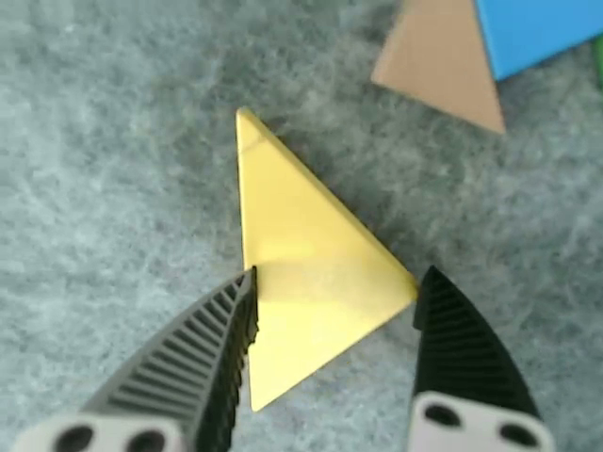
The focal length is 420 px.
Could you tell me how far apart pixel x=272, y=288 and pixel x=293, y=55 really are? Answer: Approximately 0.063 m
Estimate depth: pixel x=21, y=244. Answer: Approximately 0.122 m
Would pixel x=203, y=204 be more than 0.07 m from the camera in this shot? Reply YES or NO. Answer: YES
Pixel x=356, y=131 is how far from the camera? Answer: Approximately 0.108 m
